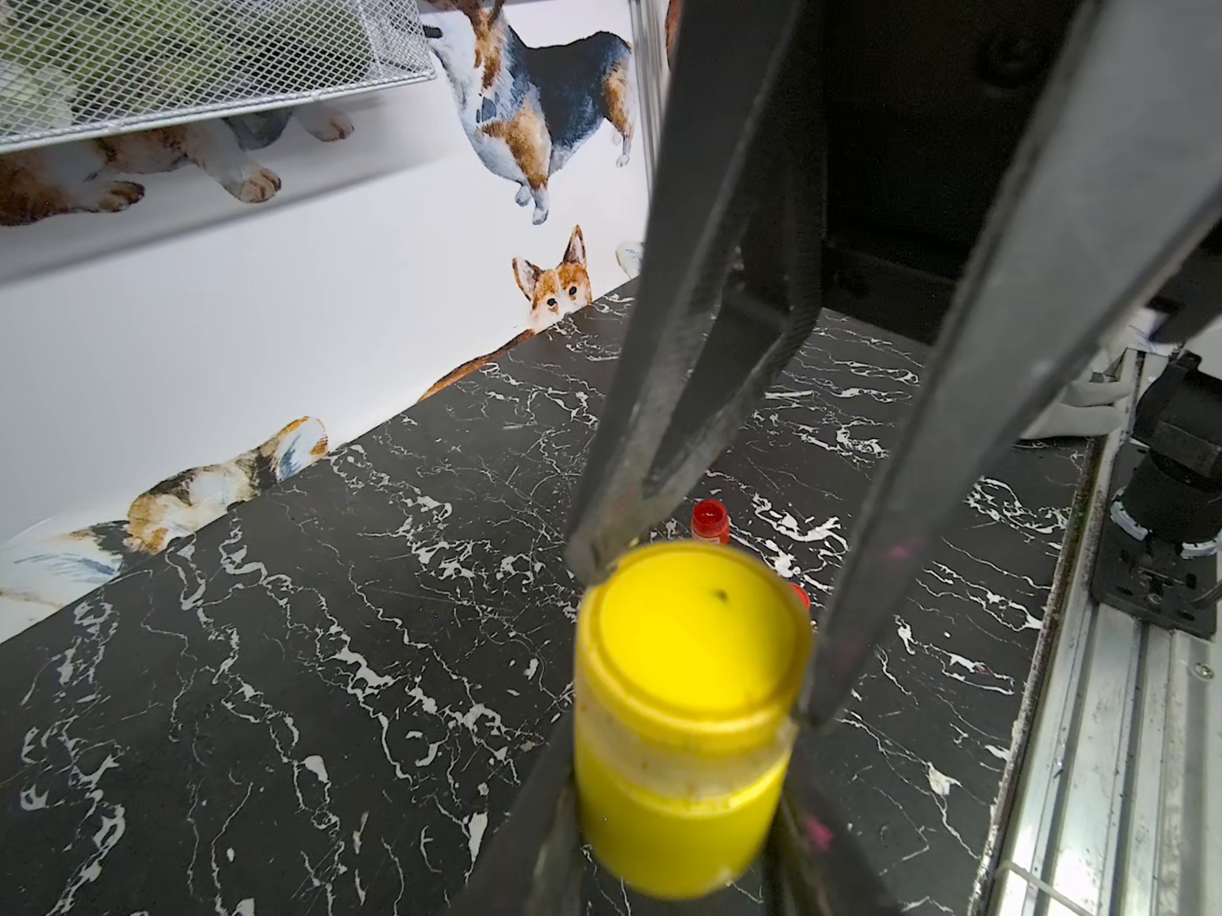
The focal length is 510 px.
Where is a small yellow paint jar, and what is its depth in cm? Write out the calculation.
Location: (695, 626)
Edge pixels: (575, 701), (793, 740)
Size in the image = √((793 - 575)² + (740 - 701)²) = 221 px
True size ≈ 2.7 cm
Depth = focal length · true size / size in the image = 510 · 2.7 / 221 = 6.2 cm
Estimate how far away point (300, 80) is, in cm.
42.7
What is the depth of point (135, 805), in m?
0.33
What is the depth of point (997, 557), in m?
0.43
